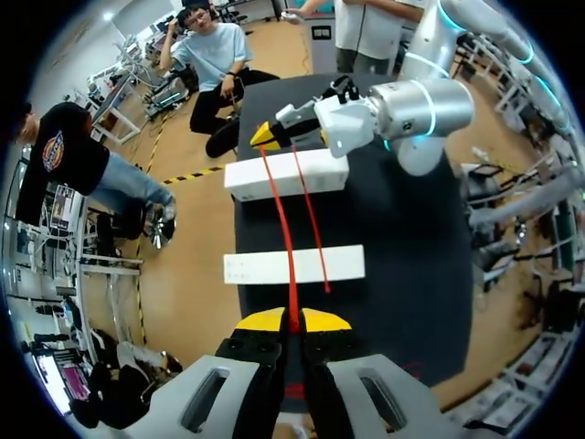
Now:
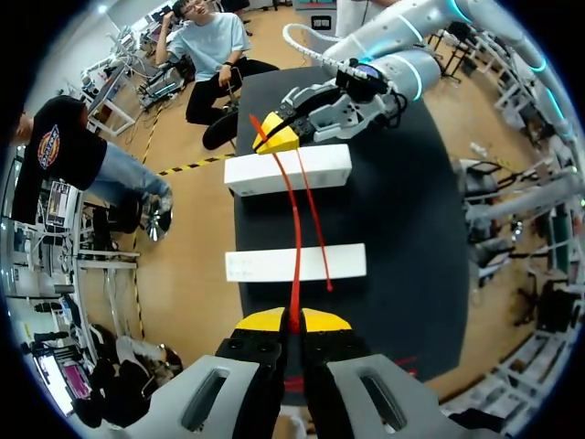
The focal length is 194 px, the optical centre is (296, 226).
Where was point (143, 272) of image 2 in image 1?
[146, 278]
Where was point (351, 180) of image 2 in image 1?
[349, 184]
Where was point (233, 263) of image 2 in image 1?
[231, 266]
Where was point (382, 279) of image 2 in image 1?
[382, 281]
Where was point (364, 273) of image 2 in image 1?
[363, 274]
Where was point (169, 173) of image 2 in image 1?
[173, 182]
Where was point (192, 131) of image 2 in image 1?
[196, 140]
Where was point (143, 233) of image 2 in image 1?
[146, 240]
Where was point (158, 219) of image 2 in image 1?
[162, 226]
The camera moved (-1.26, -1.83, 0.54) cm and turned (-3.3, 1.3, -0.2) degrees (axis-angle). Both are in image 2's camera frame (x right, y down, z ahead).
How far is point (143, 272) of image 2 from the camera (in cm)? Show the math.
In image 1: (146, 278)
Lens distortion: too large to triangulate
Estimated depth ≈ 134.8 cm
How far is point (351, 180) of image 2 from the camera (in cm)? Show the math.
In image 1: (349, 184)
Lens distortion: small
Without the rotation = (349, 184) rotated by (3.3, -1.3, 0.2) degrees = (345, 173)
Parallax in y = 173 − 180 = -7 px, too small to triangulate
Estimated depth ≈ 48.6 cm
